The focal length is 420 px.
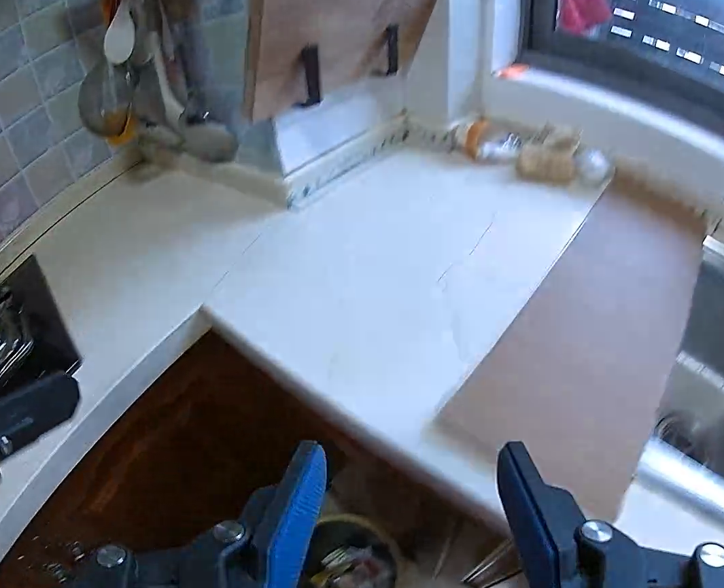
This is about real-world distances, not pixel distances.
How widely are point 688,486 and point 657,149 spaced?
485 millimetres

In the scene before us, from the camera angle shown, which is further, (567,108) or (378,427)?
(567,108)

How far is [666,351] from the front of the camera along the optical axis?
315 mm

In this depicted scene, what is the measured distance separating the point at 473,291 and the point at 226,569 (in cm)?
36.9

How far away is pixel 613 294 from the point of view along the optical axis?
14.71 inches

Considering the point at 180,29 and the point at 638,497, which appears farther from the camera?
the point at 180,29

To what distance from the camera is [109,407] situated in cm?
37.4

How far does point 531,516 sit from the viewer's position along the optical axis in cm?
7.5

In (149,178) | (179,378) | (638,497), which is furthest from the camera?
(149,178)

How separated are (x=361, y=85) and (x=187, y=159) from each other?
32.2 cm

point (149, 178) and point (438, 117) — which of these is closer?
point (438, 117)

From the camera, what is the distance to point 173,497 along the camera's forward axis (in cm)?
53.5

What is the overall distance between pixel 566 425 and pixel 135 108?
0.742 m

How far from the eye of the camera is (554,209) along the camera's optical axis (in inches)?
19.42

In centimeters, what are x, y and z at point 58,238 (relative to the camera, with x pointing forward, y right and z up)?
(62.6, -57.2, 12.0)

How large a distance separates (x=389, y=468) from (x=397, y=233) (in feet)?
0.870

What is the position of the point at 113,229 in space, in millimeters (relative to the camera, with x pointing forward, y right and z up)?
(597, -414, 116)

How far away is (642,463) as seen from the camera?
253 millimetres

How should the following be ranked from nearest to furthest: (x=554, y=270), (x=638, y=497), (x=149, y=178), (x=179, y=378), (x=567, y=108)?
1. (x=638, y=497)
2. (x=554, y=270)
3. (x=179, y=378)
4. (x=567, y=108)
5. (x=149, y=178)

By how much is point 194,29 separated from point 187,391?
0.472 m

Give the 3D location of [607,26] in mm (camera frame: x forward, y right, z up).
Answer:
(532, 409, 497)

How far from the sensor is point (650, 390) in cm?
29.1

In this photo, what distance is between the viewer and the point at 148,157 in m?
0.774
